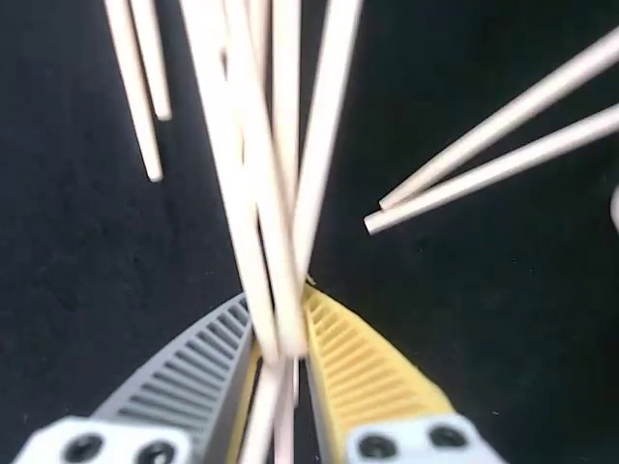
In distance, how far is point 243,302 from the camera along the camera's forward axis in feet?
0.404

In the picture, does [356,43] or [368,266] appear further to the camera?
[368,266]

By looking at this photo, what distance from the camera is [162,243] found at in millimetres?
168

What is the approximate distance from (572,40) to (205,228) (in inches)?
5.33

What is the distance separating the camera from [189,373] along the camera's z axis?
3.67 inches

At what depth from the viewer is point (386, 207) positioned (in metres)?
0.162

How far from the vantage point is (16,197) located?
157 millimetres

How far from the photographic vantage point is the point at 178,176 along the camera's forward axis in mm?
154

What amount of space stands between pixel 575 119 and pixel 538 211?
3.5 centimetres

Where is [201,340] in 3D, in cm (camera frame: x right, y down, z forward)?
(-2.3, 2.7, 10.4)

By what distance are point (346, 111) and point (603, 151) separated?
0.092 m

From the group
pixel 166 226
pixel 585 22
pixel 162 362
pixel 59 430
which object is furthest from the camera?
pixel 166 226

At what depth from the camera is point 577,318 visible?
19.5 cm

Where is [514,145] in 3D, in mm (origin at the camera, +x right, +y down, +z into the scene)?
(74, -28, 151)

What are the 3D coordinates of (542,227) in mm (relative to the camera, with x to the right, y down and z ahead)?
(93, 0, 170)

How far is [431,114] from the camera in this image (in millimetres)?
145

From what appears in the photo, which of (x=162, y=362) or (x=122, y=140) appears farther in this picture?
(x=122, y=140)

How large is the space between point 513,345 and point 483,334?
17mm

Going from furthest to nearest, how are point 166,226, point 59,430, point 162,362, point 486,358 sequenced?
point 486,358 > point 166,226 > point 162,362 > point 59,430

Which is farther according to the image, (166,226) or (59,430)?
(166,226)

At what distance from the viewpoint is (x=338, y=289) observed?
181 millimetres

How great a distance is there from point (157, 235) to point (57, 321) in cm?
6.3

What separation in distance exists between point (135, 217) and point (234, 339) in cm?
7.8
